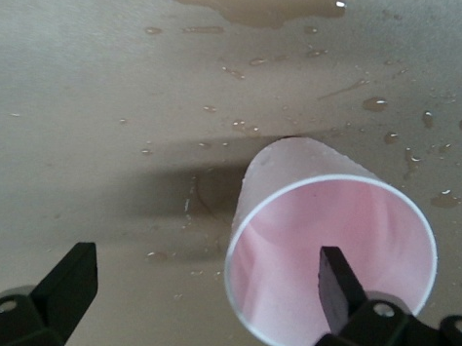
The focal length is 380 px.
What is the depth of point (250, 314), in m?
0.150
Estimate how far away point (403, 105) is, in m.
0.209
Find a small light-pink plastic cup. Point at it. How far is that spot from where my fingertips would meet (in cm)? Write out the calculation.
Where the fingertips would meet: at (209, 266), depth ~ 16.4 cm
Small light-pink plastic cup: at (306, 200), depth ~ 21.7 cm
Forward = object depth - fingertip depth = 21.7 - 16.4 = 5.3 cm
Right of the fingertips ~ 5.3 cm
Down from the fingertips ~ -1.8 cm
Straight-line distance = sqrt(forward**2 + right**2 + down**2) = sqrt(5.3**2 + 5.3**2 + (-1.8)**2) = 7.7 cm
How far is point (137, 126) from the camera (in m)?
0.208
